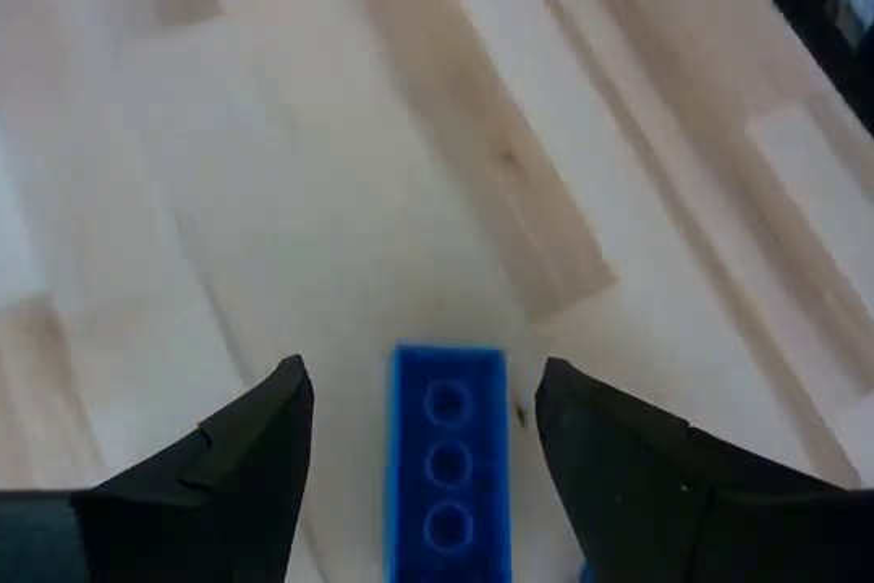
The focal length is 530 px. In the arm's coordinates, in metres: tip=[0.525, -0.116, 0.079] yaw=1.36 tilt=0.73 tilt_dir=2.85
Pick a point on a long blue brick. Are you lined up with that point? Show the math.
Long blue brick: at (449, 470)
Where the gripper would land, going straight down: (401, 417)
Error right in the picture ≈ 0.014 m
Error up in the picture ≈ -0.014 m
Picture right, in the arm's axes = (cos(yaw), sin(yaw)) = (cos(1.36), sin(1.36)) = (0.209, 0.978)
Picture up, in the arm's axes = (-sin(yaw), cos(yaw)) = (-0.978, 0.209)
Move = error right · picture right + error up · picture up = 0.014 · (0.209, 0.978) + (-0.014) · (-0.978, 0.209) = (0.017, 0.011) m
New position = tip + move = (0.525, -0.116) + (0.017, 0.011) = (0.542, -0.105) m
Length of the move = √(0.017² + 0.011²) = 0.02025 m
Lined up (within 0.02 m)? 0.02025 ≥ 0.02, so no
